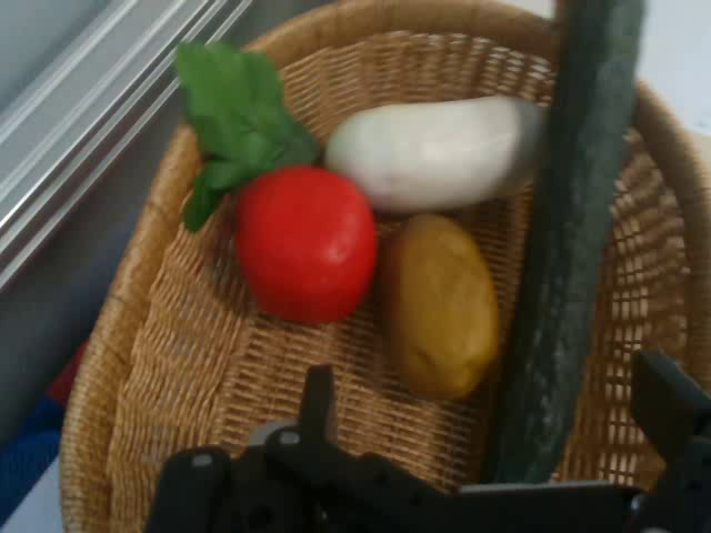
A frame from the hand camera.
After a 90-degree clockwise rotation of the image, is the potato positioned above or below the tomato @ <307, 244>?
below

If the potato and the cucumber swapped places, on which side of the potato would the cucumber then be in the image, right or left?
left

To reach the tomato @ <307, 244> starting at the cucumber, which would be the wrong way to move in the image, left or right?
right

